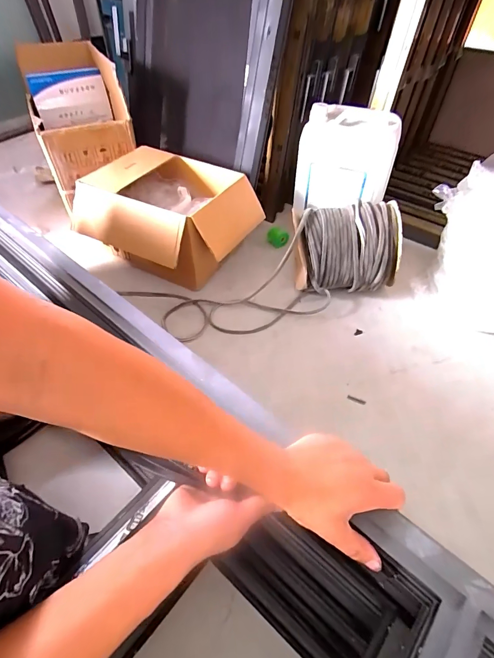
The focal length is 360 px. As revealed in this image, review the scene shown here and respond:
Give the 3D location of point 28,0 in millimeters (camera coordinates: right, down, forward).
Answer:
(-1067, -1607, 1757)

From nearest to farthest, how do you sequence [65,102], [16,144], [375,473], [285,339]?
[375,473] < [285,339] < [65,102] < [16,144]

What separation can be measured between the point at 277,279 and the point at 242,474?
87.4cm

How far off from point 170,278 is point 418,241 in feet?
2.789

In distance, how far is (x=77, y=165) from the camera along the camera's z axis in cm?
121.1

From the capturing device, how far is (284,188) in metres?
1.373

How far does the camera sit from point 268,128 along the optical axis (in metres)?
1.175

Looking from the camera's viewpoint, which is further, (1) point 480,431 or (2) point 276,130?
(2) point 276,130

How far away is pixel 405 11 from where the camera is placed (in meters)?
1.045

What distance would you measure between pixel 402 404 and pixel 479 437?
17.1cm

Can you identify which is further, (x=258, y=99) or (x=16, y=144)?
(x=16, y=144)

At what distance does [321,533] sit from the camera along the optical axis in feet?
1.106

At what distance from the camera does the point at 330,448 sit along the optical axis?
1.204 feet

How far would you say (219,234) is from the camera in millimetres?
987

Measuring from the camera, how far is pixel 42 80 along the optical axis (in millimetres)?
1294

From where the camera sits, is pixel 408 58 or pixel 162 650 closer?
pixel 162 650

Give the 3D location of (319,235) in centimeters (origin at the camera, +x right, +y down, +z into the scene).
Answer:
(19.9, -25.8, 98.7)

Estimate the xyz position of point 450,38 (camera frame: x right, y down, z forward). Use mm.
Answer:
(787, -1125, 1389)

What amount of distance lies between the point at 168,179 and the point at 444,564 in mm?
1257

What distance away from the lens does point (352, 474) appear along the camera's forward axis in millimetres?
342

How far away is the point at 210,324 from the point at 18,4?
2026 mm

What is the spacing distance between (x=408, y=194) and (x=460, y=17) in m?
0.642

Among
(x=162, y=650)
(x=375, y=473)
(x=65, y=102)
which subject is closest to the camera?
(x=375, y=473)
